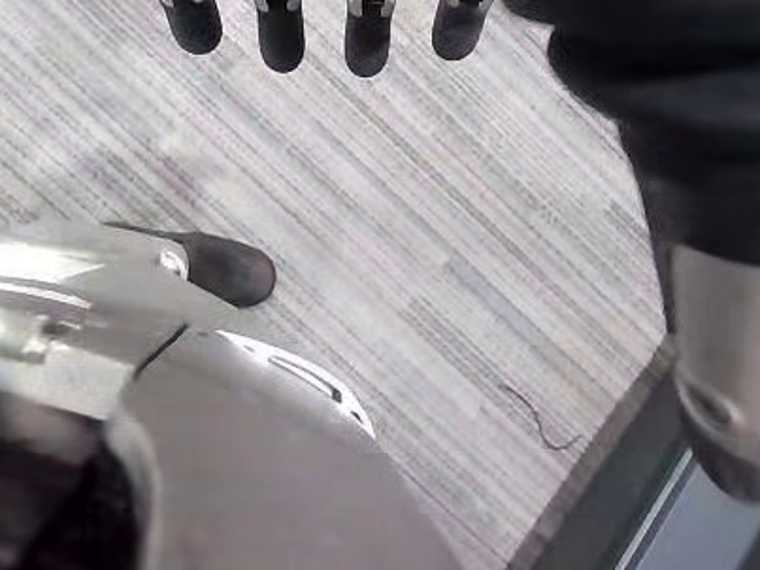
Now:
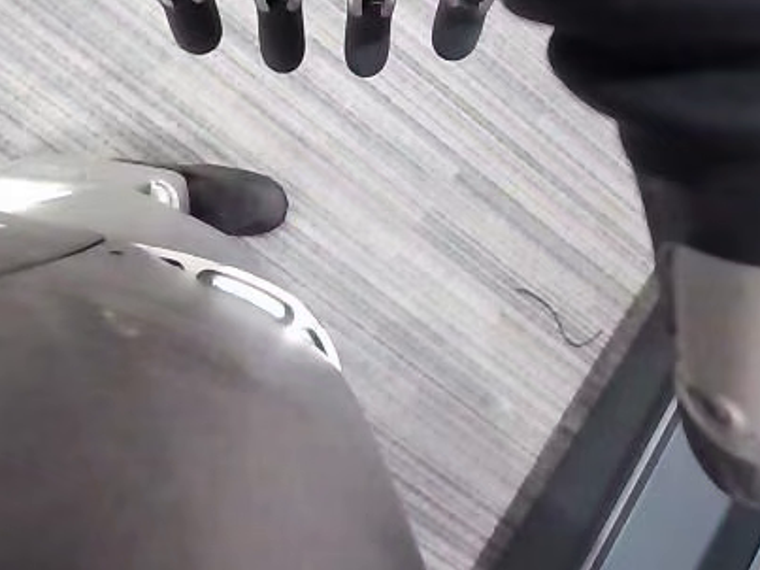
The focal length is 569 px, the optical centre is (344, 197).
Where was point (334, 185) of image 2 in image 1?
[323, 264]
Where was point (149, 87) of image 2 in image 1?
[154, 155]
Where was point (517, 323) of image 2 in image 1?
[496, 420]
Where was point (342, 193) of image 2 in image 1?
[330, 272]
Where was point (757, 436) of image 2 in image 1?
on the gripper
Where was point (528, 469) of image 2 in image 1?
out of view
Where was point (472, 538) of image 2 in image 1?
out of view
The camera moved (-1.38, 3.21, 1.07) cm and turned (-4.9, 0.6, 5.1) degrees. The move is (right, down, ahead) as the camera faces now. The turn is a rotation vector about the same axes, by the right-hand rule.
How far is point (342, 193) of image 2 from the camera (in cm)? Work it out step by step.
In image 1: (330, 272)
Lens distortion: small
With the camera's turn undone = (330, 272) rotated by (4.9, -0.6, -5.1) degrees = (329, 224)
Disparity in y = 224 - 193 = 31 px
Pixels from centre = 224 - 197 = 27 px
Depth = (focal length · move down - pixels from centre · move ahead) / disparity = (569 · 3.21 - 27 · 1.07) / 31 = (1826.49 - 28.89) / 31 = 1797.6 / 31 = 58.0 cm
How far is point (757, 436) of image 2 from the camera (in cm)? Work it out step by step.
In image 1: it moves with the camera, so can't triangulate
Depth by eye ≈ 8.3 cm
